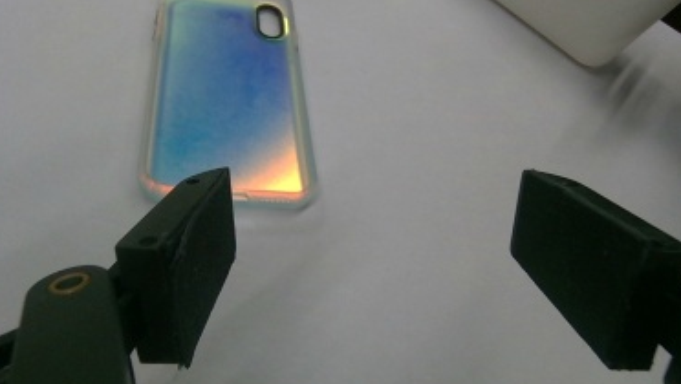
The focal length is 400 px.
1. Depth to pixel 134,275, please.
Close to 66mm.
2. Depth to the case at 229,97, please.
Close to 197mm.
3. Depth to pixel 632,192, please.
Close to 261mm.
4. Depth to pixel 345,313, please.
Close to 158mm.
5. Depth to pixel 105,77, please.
Close to 180mm.
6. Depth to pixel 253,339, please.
Close to 142mm.
